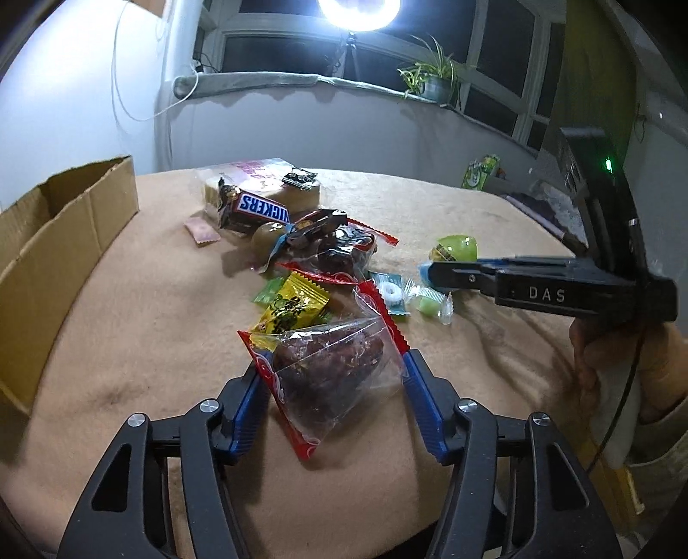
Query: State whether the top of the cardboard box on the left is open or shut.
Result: Open
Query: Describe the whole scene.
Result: Assorted wrapped snacks and sweets are piled on a tan-covered table, with a cardboard container at the left. A gripper in the foreground holds a packet between its jaws, while a hand at the right holds another black gripper. Behind the table are windows, a bright light and a potted plant.
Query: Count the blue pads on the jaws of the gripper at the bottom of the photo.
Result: There are two blue pads.
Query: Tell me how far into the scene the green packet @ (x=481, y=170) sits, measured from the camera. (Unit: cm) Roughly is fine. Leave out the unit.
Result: 85
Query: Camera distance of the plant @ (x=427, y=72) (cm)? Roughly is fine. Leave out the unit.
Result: 61
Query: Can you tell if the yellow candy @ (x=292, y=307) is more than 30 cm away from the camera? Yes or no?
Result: No
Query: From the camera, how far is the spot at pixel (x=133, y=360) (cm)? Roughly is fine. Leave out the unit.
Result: 10
